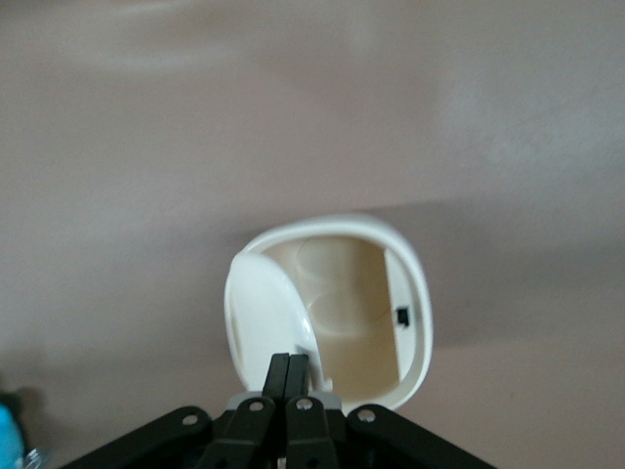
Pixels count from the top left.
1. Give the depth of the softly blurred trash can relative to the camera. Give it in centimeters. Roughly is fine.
about 23 centimetres
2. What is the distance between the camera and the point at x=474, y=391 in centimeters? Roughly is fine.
about 36 centimetres
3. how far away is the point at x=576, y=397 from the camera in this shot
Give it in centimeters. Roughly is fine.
about 35 centimetres
